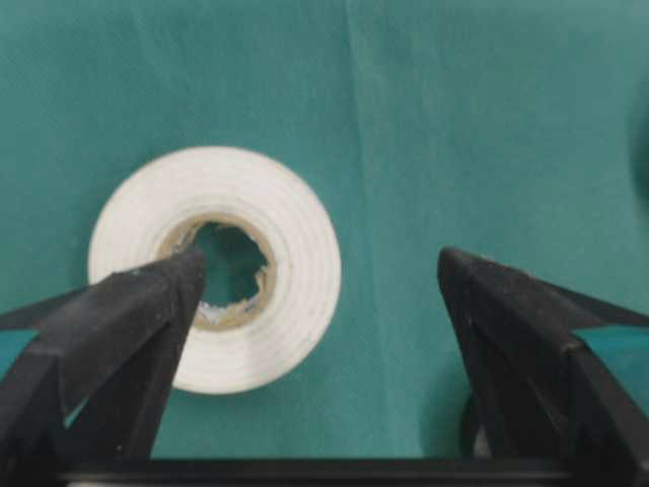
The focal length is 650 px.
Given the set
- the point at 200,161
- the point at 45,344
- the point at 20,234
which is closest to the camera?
the point at 45,344

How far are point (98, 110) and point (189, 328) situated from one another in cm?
9.5

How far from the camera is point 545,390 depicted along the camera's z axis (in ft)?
0.354

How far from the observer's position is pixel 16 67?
0.688 ft

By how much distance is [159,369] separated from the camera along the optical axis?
13.7cm

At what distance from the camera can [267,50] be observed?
0.210 metres

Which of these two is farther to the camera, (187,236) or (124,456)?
(187,236)

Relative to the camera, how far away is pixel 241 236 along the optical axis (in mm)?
215

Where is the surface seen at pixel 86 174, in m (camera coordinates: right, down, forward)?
(-0.076, -0.021, 0.214)

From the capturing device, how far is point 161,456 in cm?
22.5

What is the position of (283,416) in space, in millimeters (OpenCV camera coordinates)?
(-11, 62, 224)

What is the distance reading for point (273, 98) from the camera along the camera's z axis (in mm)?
212

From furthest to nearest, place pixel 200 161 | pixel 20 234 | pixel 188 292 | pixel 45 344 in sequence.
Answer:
1. pixel 20 234
2. pixel 200 161
3. pixel 188 292
4. pixel 45 344

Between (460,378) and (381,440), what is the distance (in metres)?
0.035

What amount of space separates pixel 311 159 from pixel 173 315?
0.089 meters

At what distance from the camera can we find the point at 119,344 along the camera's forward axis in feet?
0.360

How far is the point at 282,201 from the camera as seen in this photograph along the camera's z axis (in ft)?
0.645

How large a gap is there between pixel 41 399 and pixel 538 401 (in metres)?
0.093

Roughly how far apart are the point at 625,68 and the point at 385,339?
0.120m

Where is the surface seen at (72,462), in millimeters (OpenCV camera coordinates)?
(-36, 33, 95)

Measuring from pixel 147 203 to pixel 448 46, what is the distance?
0.109 meters

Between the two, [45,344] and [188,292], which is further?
[188,292]
